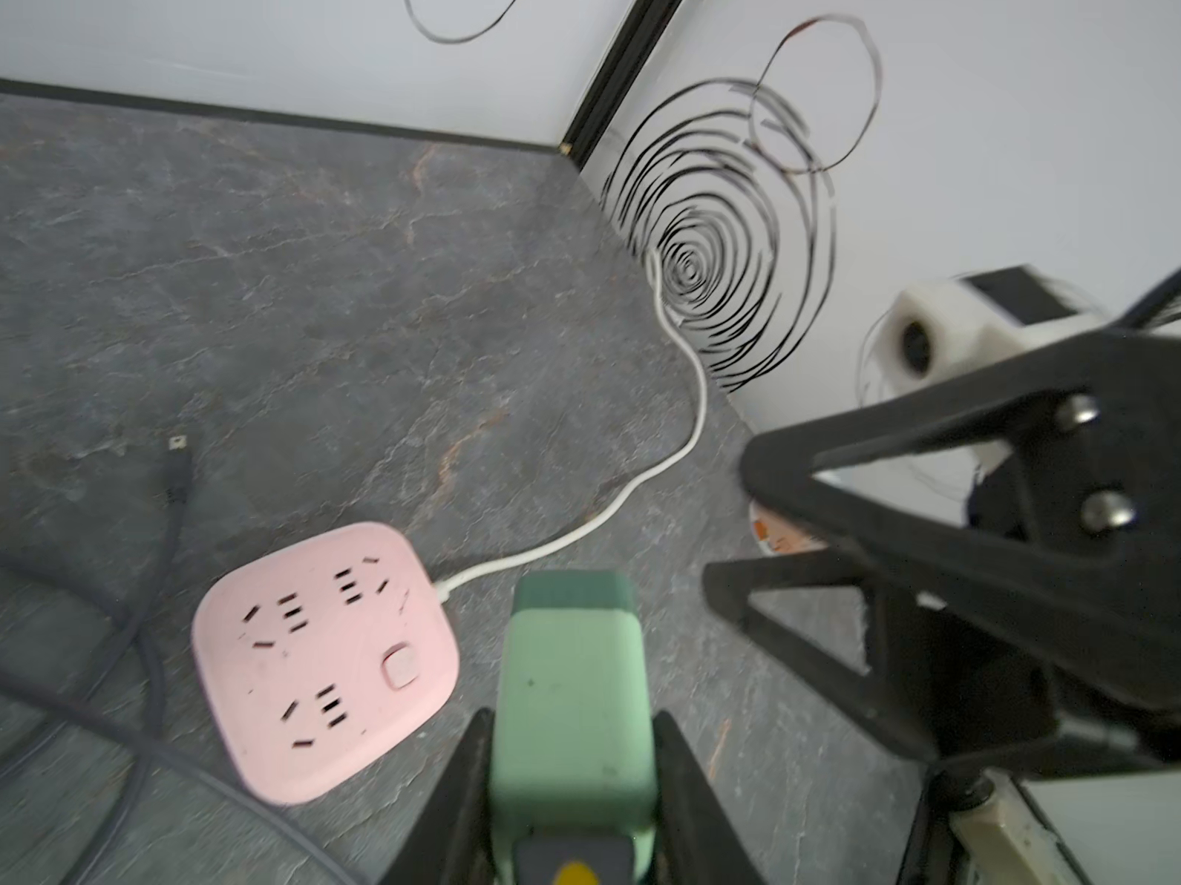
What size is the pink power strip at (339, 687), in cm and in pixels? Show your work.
Real size ≈ 9.7 cm
Edges: (277, 552), (373, 760)
Size in the image = √((373 − 277)² + (760 − 552)²) = 229 px
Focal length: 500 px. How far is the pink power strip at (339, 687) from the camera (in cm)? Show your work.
Depth = focal length × real size / size in the image = 500 × 9.7 / 229 = 21.2 cm
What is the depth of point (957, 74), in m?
0.403
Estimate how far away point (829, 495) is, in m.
0.109
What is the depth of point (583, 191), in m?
0.592
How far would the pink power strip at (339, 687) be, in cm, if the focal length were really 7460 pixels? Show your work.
Depth = focal length × real size / size in the image = 7460 × 9.7 / 229 = 316.0 cm
